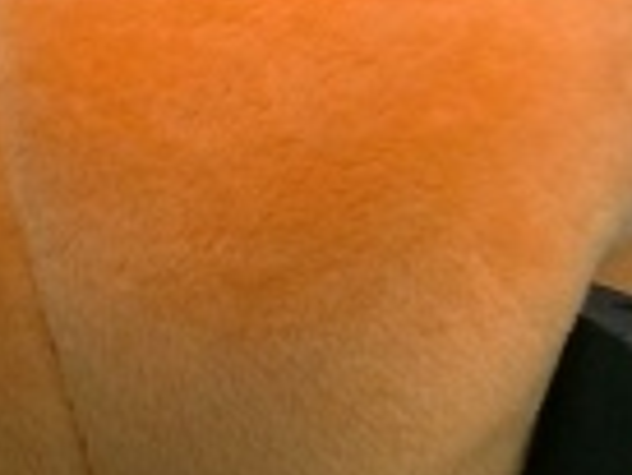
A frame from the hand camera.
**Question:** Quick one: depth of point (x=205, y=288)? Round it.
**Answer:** about 7 cm

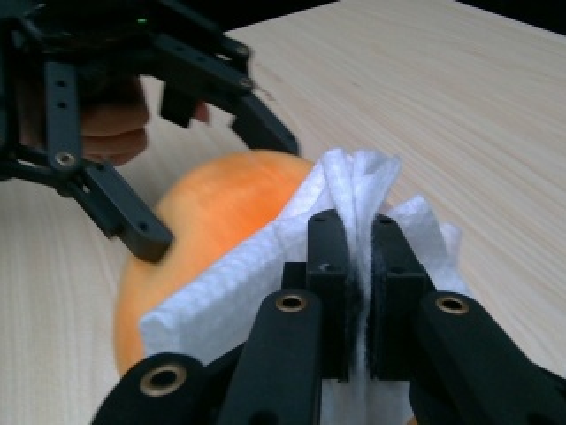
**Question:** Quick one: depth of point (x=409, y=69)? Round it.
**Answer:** about 39 cm

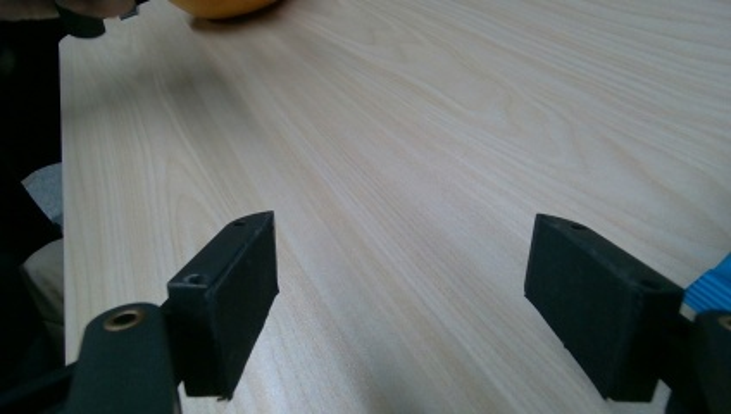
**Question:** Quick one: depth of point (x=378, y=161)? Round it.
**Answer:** about 20 cm

